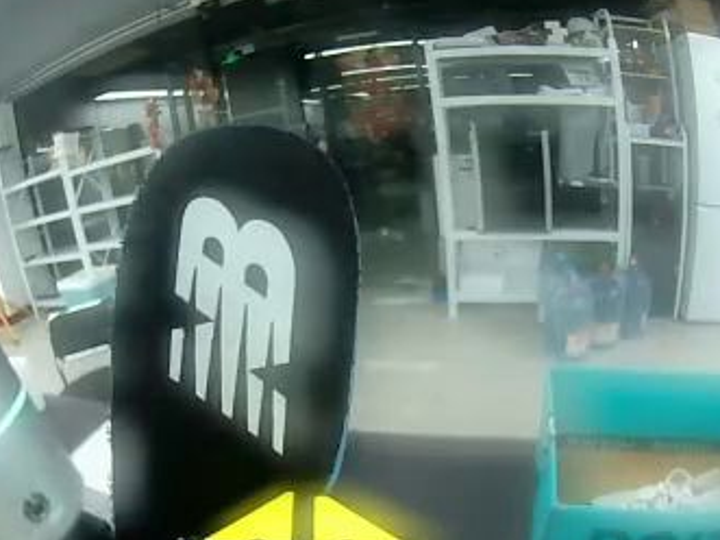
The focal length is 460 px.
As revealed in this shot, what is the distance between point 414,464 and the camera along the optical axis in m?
0.67

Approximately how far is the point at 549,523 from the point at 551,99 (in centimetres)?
266.2

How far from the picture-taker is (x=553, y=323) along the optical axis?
2.34 meters

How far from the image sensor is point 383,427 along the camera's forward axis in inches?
78.44

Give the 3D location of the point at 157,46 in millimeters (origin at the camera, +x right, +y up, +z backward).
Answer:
(-1704, 2031, -3446)

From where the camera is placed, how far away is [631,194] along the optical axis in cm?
251.1

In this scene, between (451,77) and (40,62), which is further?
(40,62)

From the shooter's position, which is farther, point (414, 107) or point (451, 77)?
point (414, 107)

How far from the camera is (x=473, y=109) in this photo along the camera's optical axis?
2.69m

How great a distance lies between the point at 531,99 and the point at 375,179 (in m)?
1.38

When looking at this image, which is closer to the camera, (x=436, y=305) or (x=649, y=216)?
(x=649, y=216)

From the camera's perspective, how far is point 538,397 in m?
2.07

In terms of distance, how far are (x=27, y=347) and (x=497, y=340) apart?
3792 millimetres

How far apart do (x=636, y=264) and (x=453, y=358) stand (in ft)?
4.48

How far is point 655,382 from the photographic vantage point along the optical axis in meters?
0.57

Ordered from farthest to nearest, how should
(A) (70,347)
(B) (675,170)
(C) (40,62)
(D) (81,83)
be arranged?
(D) (81,83), (C) (40,62), (B) (675,170), (A) (70,347)

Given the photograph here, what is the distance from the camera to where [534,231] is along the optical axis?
9.004 ft

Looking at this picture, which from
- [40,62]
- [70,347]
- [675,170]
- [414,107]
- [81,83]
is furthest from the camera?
[81,83]

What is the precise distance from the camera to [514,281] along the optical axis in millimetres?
2935

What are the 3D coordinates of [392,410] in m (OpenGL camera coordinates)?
(0.162, -0.662, -2.114)

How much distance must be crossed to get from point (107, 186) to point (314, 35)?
7.689 feet

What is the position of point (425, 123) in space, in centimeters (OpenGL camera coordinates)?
(48.0, 105.7, -317.3)

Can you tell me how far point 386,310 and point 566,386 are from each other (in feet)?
8.76
